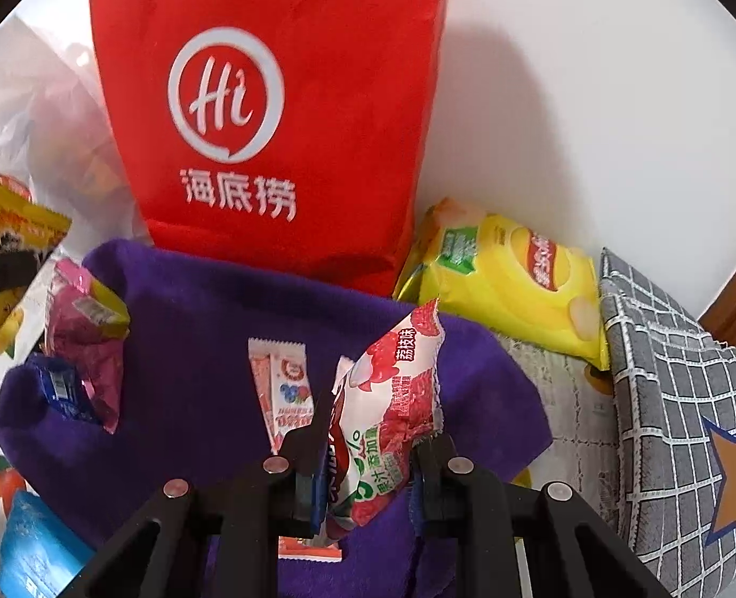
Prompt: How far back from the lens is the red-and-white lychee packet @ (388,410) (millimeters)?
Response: That's 81 mm.

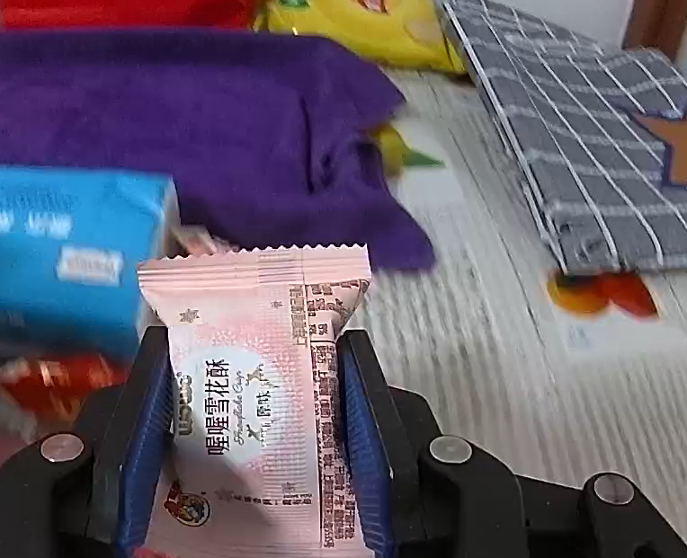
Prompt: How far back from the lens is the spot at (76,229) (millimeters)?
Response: That's 211 mm.

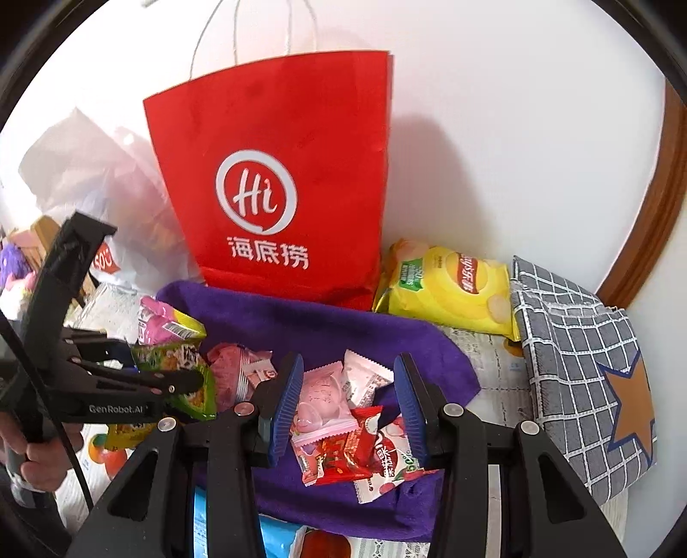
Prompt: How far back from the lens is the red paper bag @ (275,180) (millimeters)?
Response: That's 196 mm.

